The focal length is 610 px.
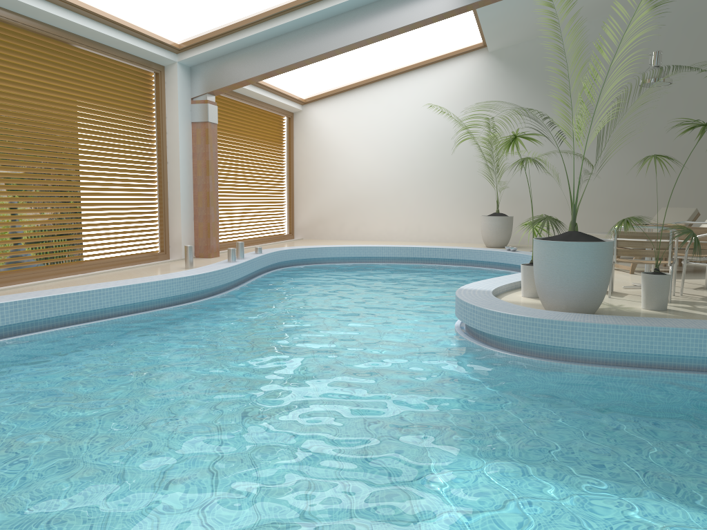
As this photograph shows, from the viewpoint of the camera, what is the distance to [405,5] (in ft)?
28.6

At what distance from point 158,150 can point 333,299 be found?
160 inches

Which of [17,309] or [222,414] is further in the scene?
[17,309]

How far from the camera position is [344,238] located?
14.5 meters

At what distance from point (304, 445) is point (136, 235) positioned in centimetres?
706

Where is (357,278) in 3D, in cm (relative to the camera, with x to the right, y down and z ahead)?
(7, 21, 958)

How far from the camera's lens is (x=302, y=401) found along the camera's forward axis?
3.76 m

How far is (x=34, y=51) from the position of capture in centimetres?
732

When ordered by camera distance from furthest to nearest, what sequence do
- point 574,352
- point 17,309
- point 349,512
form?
1. point 17,309
2. point 574,352
3. point 349,512

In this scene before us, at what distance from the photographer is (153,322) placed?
20.1 ft

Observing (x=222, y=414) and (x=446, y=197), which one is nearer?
(x=222, y=414)

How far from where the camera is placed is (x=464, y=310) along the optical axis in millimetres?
5501

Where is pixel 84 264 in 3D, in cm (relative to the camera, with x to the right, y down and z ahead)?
(-349, 0, 795)

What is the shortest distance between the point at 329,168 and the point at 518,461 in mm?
12070

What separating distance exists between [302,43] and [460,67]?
17.4 ft

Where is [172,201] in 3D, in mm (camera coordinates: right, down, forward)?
(-2866, -999, 9683)

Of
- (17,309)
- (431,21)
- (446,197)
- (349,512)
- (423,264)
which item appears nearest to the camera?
(349,512)

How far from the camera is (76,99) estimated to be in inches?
318

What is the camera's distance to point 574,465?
288 centimetres

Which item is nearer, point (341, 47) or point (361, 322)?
point (361, 322)

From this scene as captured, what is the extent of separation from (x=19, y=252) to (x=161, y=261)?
2.24 meters

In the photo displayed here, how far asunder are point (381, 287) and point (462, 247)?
344cm

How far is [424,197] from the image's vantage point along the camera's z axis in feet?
45.7
